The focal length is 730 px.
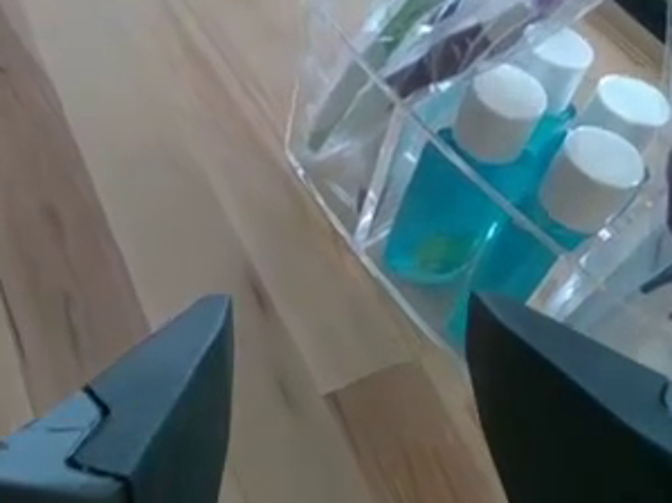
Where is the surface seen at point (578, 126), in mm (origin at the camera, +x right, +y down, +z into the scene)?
(71, -37, 216)

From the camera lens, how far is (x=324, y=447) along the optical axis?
23.8 centimetres

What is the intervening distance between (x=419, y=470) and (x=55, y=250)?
148 mm

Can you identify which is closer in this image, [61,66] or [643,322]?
[643,322]

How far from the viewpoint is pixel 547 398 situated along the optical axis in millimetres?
83

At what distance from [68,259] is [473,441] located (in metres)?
0.154

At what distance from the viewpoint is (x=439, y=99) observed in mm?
219

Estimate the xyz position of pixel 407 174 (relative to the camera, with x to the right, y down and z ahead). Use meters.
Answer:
(0.024, -0.026, 0.243)

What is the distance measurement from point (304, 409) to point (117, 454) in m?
0.186

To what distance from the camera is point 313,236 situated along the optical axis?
287mm

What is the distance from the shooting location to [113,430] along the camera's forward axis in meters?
0.065

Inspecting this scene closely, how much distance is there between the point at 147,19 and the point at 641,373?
320 mm

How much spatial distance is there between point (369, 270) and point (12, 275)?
13.1cm

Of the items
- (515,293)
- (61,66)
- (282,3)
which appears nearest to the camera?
(515,293)

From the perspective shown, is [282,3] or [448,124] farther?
[282,3]

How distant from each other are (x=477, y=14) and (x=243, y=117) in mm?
146

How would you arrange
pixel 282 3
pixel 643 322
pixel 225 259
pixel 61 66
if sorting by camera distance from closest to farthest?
pixel 643 322 → pixel 225 259 → pixel 61 66 → pixel 282 3

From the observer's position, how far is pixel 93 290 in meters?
0.254

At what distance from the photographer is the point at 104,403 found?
0.070 metres

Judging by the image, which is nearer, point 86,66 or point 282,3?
point 86,66

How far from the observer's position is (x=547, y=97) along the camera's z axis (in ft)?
0.733

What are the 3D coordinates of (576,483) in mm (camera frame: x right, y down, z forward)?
(24, 24, 78)

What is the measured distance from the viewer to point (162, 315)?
255 mm
